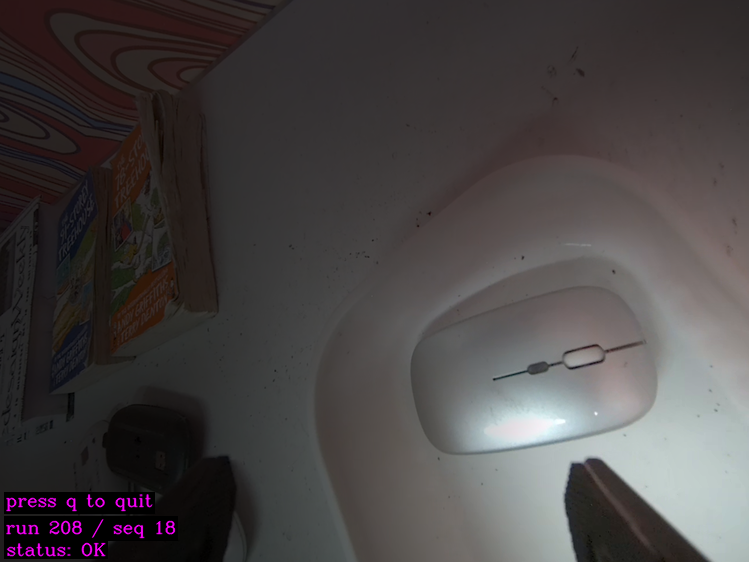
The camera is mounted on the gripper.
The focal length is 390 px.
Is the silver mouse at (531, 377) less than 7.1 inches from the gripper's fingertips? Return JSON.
{"result": true}
